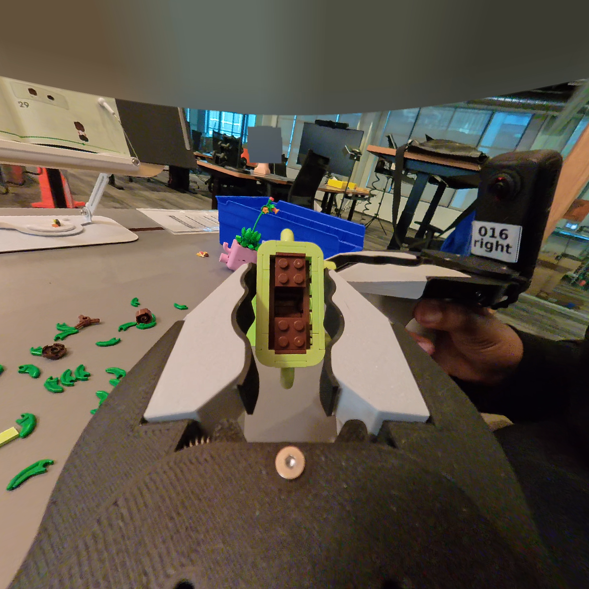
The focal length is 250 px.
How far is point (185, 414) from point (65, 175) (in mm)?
2415

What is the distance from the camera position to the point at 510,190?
0.183 m

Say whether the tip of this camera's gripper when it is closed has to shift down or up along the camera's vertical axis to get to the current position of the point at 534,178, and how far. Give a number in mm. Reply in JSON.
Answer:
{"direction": "up", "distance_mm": 65}

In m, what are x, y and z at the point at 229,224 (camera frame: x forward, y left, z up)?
(0.529, 0.139, 0.151)

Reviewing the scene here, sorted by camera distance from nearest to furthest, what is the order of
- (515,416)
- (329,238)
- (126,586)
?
1. (126,586)
2. (515,416)
3. (329,238)

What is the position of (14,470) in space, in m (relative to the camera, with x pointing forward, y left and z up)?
(0.147, 0.166, -0.104)

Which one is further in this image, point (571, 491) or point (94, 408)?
point (94, 408)

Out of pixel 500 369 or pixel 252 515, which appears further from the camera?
pixel 500 369

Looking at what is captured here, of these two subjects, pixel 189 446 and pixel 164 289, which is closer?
pixel 189 446

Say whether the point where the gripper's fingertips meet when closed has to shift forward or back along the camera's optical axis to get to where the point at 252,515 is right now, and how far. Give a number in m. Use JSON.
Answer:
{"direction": "back", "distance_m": 0.109}

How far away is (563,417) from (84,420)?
1.172 ft

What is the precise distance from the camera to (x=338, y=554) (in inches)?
1.55

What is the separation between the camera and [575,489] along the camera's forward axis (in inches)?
5.19

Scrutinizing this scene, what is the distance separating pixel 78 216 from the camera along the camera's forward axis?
1.693ft

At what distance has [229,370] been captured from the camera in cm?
7.4

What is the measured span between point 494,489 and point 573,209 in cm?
635.1

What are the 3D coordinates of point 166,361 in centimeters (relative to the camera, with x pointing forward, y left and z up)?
(7.7, 4.0, -2.1)

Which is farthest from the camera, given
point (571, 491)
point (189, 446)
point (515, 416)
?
point (515, 416)

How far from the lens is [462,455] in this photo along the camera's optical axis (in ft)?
0.180

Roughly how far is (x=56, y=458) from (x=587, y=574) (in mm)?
276

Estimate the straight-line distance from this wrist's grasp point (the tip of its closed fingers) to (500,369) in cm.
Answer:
19.7

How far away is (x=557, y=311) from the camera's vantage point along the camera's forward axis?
3095mm

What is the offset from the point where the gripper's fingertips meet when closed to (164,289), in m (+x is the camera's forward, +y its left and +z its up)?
(0.202, 0.186, -0.007)

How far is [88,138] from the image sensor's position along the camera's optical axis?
36.7 cm

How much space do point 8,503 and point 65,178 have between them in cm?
227.5

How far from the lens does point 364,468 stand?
0.049 metres

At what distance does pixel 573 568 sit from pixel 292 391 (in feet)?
0.603
